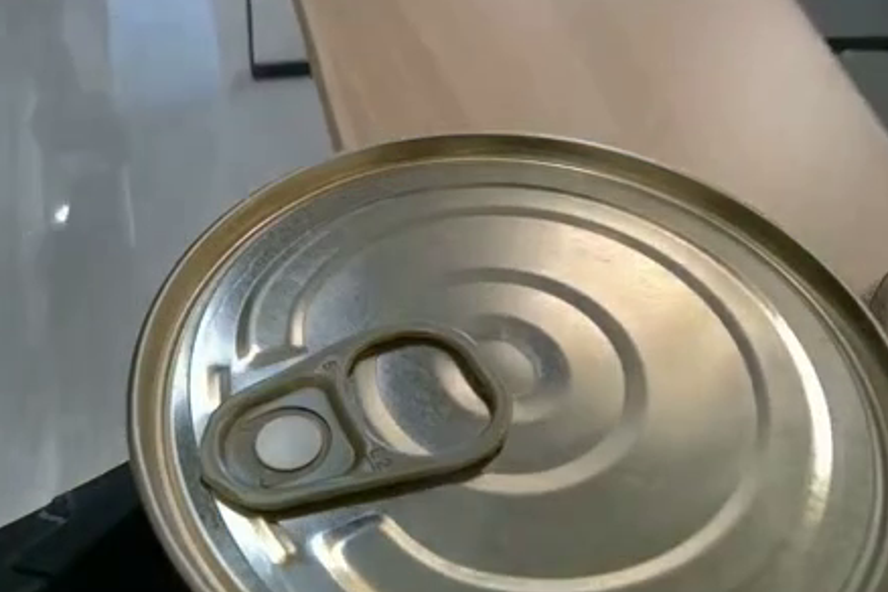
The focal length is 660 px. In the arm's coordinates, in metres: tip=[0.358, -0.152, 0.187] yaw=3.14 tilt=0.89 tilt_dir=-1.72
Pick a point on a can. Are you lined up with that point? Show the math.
Can: pixel (599, 507)
Where the gripper would land, going straight down: (502, 446)
Gap right in the image ≈ 0.002 m
Gap up in the image ≈ -0.018 m
Image right, in the arm's axes = (cos(yaw), sin(yaw)) = (cos(3.14), sin(3.14)) = (-1.000, 0.002)
Image up, in the arm's axes = (-sin(yaw), cos(yaw)) = (-0.002, -1.000)
Move = gap right × image right + gap up × image up = 0.002 × (-1.000, 0.002) + (-0.018) × (-0.002, -1.000) = (-0.002, 0.018) m
Goal = tip + move = (0.358, -0.152) + (-0.002, 0.018) = (0.356, -0.134) m
Distance to move = √((-0.002)² + 0.018²) = 0.018 m
Lined up (within 0.02 m)? 0.018 < 0.02, so yes
